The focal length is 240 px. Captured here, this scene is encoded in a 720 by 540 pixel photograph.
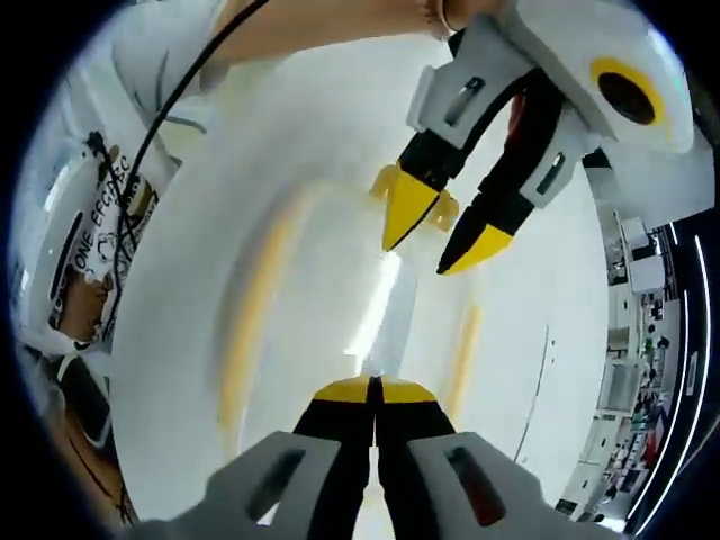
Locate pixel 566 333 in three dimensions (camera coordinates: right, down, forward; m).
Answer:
(0.413, 0.126, 0.367)

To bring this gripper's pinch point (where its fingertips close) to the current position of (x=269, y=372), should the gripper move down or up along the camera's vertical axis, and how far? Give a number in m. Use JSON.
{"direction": "down", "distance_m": 0.026}

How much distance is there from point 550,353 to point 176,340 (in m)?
0.54

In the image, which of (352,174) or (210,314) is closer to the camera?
(210,314)

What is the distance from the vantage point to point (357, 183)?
0.23m

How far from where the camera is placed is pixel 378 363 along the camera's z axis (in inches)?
8.20

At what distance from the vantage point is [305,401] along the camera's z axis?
178mm

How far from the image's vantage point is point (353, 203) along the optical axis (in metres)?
0.23

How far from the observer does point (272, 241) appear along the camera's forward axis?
19.1cm

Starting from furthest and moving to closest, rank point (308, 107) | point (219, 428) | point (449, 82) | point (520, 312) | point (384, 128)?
point (520, 312) → point (384, 128) → point (308, 107) → point (219, 428) → point (449, 82)

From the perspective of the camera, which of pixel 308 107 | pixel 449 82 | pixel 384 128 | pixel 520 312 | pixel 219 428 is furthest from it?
pixel 520 312

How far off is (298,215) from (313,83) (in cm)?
20.7

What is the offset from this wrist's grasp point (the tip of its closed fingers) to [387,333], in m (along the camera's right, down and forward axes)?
(0.003, 0.000, 0.089)

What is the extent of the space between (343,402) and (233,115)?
0.968 ft

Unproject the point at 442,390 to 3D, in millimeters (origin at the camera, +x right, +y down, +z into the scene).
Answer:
(77, 128, 229)

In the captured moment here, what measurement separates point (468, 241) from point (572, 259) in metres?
0.53

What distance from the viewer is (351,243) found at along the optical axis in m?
0.22

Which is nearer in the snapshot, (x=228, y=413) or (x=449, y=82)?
(x=449, y=82)

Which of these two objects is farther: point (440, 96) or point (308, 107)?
point (308, 107)

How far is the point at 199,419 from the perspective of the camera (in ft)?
0.45

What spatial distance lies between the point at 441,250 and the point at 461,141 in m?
0.18

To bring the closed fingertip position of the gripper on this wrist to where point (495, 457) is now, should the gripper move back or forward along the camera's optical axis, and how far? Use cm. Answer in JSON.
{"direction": "back", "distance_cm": 8.3}

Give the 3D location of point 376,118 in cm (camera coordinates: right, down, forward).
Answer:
(0.5, -20.3, 26.1)

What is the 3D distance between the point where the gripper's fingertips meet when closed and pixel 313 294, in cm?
10.1

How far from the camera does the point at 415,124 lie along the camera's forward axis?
0.09 metres

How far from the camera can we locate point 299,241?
0.658 feet

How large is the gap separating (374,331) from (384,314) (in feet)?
0.06
